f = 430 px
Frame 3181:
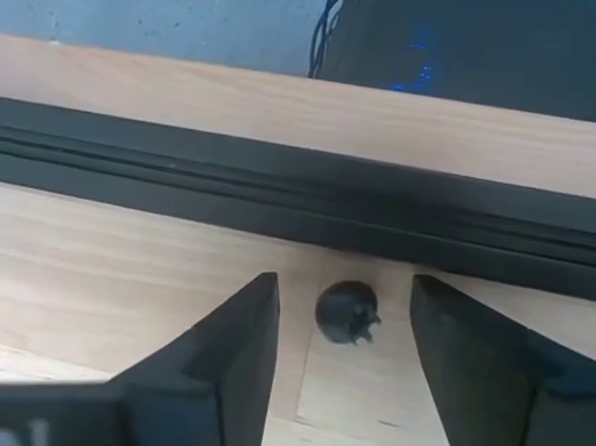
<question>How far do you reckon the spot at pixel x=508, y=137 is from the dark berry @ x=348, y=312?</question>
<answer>4.9 centimeters</answer>
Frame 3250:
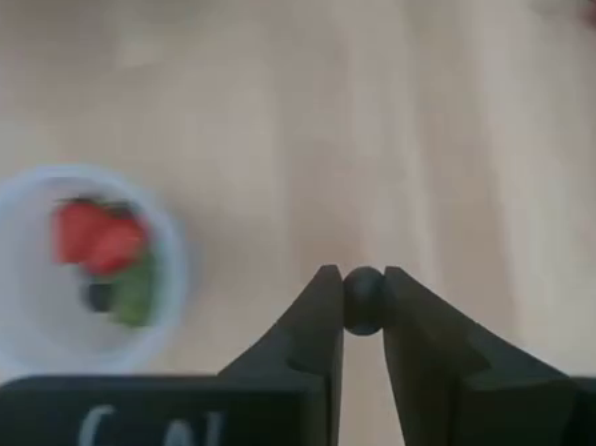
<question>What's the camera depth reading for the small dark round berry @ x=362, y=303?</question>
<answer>9.7 centimeters</answer>
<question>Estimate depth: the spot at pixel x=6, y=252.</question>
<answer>23.3 centimeters</answer>
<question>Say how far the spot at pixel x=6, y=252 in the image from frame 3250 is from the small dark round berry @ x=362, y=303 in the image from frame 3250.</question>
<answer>21.8 centimeters</answer>
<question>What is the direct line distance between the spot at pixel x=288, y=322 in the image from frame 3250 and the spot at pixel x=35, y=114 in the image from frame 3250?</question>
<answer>28.5 centimeters</answer>
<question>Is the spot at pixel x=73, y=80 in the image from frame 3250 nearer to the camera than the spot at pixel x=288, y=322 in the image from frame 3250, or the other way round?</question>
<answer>The spot at pixel x=288, y=322 in the image from frame 3250</answer>
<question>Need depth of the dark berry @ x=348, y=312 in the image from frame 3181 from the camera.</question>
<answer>9.0 centimeters</answer>
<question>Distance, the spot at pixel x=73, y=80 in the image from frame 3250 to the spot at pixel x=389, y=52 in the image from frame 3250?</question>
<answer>20.9 centimeters</answer>
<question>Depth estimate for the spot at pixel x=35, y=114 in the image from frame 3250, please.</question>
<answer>28.5 centimeters</answer>
